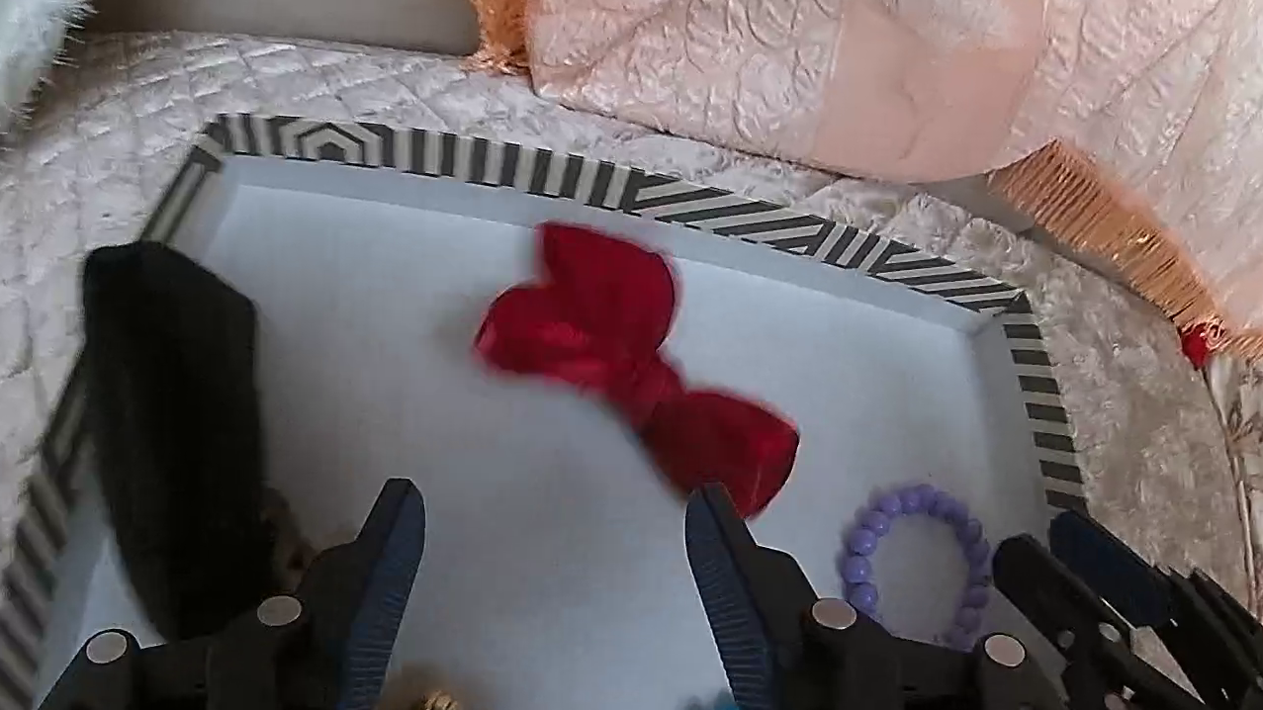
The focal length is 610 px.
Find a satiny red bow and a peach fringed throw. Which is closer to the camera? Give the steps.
Satiny red bow: at (595, 323), depth: about 17.5 cm
Peach fringed throw: at (897, 2), depth: about 20.6 cm
Depths: 17.5 < 20.6
Answer: satiny red bow
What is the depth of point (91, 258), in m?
0.124
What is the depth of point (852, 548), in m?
0.172
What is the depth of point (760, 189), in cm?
26.3
